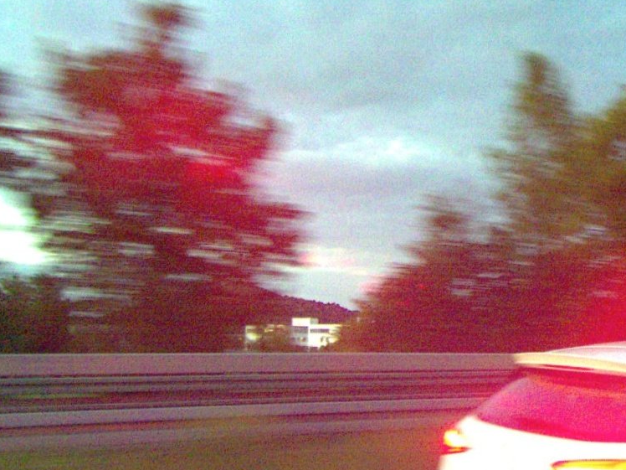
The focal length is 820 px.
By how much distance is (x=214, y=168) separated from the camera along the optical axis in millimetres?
19793

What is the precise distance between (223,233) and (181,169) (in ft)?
5.53

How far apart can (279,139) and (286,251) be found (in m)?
2.80

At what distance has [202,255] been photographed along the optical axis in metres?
21.5

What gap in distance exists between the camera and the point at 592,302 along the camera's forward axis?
2886cm

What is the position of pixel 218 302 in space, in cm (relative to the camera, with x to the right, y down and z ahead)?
(-230, 168, 2138)

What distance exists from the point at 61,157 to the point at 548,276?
1416 cm

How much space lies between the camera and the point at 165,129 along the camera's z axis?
68.7 ft

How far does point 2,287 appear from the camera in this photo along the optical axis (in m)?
20.0

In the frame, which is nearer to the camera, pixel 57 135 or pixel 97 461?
pixel 97 461

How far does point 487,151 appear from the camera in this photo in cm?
2446

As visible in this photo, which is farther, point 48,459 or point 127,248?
point 127,248

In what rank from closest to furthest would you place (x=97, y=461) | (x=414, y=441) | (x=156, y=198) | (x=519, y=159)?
1. (x=414, y=441)
2. (x=97, y=461)
3. (x=156, y=198)
4. (x=519, y=159)

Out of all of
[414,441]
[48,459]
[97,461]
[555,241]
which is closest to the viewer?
[414,441]

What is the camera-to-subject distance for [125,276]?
20.2 m

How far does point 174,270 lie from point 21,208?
3513 millimetres

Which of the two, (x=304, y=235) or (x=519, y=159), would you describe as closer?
(x=304, y=235)

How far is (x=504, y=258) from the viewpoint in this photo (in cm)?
2337

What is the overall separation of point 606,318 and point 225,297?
1263 cm

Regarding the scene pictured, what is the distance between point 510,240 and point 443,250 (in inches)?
81.4

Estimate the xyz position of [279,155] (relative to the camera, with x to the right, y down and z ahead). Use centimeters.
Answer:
(-79, -193, 2202)

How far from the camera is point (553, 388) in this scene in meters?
2.93

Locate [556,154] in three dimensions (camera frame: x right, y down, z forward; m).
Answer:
(7.28, -2.33, 24.24)
